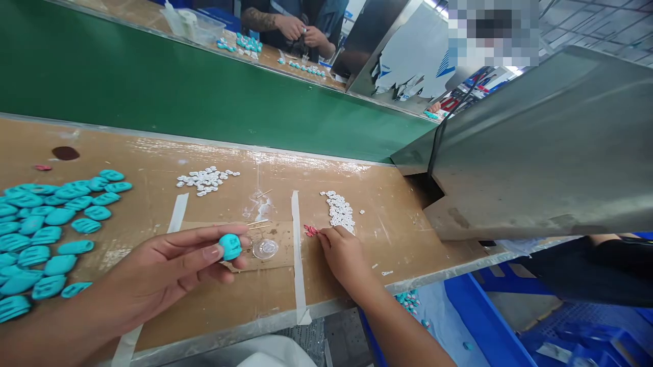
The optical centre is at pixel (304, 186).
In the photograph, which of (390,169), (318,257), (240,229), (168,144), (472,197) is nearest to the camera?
(240,229)

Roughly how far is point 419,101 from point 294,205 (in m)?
1.25

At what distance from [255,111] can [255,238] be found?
1260 millimetres

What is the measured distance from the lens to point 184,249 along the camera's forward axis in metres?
0.15

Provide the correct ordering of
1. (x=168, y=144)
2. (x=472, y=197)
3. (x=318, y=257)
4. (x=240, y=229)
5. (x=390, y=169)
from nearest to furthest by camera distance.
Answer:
(x=240, y=229), (x=318, y=257), (x=168, y=144), (x=472, y=197), (x=390, y=169)

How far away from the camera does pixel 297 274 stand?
267 mm

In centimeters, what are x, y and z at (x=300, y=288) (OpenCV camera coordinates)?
(-0.6, 21.8, 25.9)

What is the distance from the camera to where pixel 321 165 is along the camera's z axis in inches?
17.46

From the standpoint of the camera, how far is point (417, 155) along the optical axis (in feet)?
1.70

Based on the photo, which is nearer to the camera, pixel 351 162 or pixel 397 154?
pixel 351 162

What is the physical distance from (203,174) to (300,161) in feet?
0.74

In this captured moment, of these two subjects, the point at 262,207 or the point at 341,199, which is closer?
the point at 262,207

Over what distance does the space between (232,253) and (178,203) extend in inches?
7.99

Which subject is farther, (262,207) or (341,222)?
(341,222)

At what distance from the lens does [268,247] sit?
0.799 ft

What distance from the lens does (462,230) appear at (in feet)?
1.31

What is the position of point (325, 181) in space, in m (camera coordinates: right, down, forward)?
(0.055, -0.015, 0.415)

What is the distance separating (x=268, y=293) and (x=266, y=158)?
0.34 meters

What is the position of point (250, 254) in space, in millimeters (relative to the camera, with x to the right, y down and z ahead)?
(-86, 148, 260)

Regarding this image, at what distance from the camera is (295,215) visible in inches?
13.04

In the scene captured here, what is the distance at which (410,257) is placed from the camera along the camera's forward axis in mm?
372

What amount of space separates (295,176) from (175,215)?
0.803 feet

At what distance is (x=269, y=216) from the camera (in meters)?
0.31
